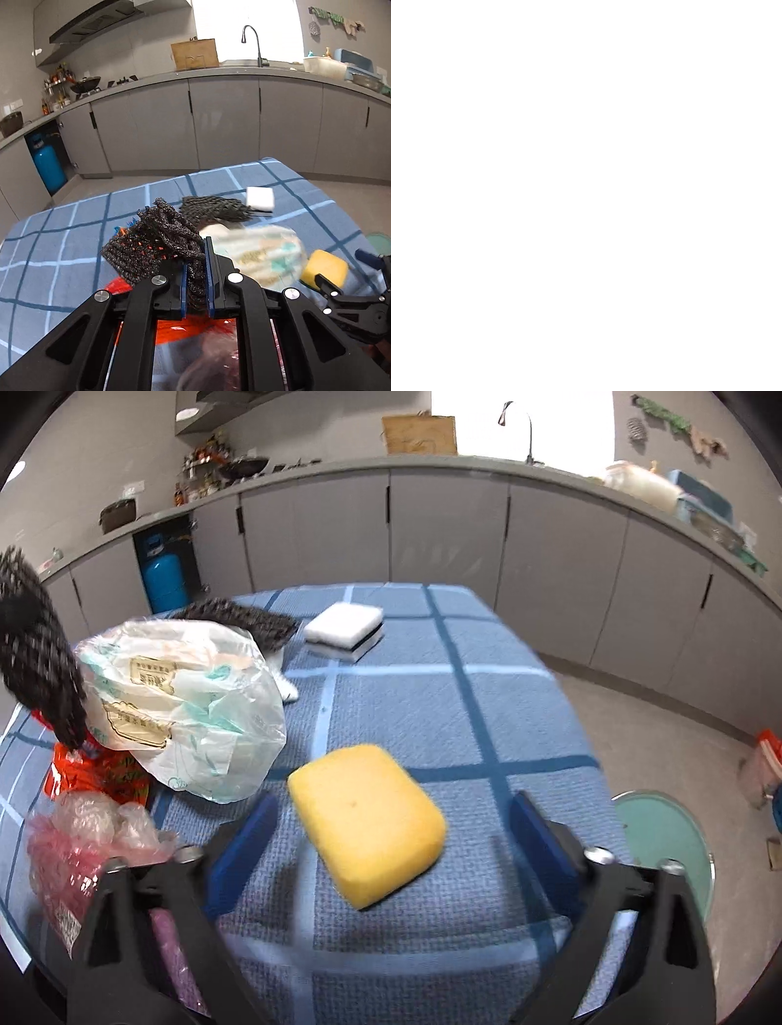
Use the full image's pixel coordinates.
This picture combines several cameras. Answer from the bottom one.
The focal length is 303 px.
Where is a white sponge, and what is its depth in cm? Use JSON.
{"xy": [345, 625], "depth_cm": 25.7}
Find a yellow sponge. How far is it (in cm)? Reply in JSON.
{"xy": [367, 820], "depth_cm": 12.1}
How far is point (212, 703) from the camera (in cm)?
11.8
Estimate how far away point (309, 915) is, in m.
0.110
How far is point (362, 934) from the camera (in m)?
0.104
